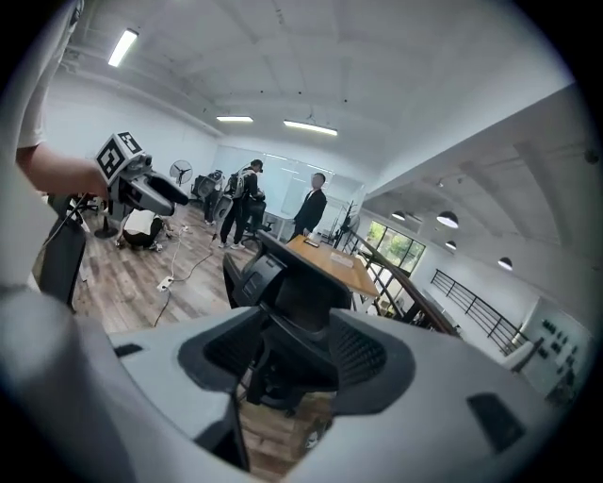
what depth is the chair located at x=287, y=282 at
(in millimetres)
284 millimetres
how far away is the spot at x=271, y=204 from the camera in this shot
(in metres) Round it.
4.15 metres
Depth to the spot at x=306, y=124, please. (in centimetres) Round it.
243 centimetres
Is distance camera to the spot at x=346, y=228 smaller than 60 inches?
no
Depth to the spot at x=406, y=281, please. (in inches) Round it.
37 inches
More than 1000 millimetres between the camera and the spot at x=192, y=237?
yes
